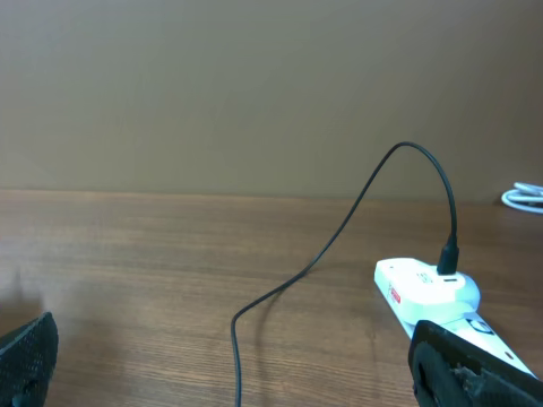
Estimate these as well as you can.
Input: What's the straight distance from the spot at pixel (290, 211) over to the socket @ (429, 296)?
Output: 285 mm
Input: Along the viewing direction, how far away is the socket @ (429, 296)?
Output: 320 mm
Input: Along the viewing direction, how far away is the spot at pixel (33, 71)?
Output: 575 mm
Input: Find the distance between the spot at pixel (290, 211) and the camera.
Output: 577 mm
